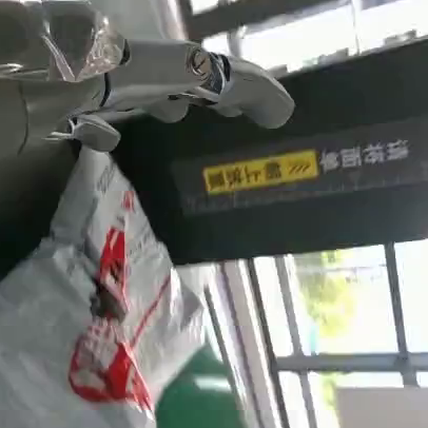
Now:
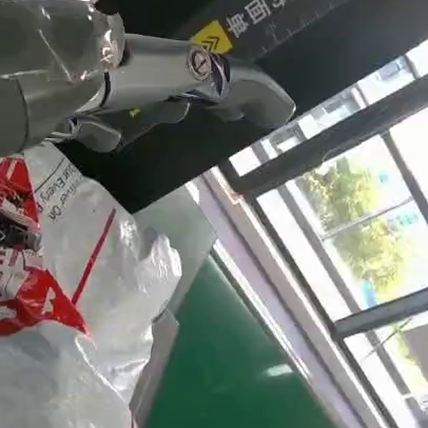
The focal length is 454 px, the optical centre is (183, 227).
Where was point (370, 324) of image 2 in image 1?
[306, 367]
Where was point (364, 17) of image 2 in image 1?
out of view
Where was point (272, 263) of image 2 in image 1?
[239, 283]
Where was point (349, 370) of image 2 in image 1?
[274, 403]
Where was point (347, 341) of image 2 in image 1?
[280, 375]
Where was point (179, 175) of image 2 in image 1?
[229, 252]
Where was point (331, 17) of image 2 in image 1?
[408, 184]
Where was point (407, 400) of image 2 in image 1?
out of view
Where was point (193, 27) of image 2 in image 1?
[291, 145]
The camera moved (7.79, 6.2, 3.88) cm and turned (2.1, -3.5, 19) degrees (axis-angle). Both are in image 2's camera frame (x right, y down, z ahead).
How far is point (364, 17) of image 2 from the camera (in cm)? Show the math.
Same point in image 1: out of view, so can't triangulate
Depth ≈ 29.8 cm
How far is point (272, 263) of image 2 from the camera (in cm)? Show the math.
Same point in image 1: (239, 283)
Lens distortion: small
With the camera's turn undone = (239, 283) rotated by (-2.1, 3.5, -19) degrees = (285, 274)
Parallax in x = 285 - 272 = 13 px
Pixels from centre = 285 - 183 = 102 px
Depth = (focal length × move right - pixels from centre × move ahead) / parallax = (454 × 7.79 - 102 × 3.88) / 13 = (3536.66 - 395.76) / 13 = 3140.9 / 13 = 241.6 cm
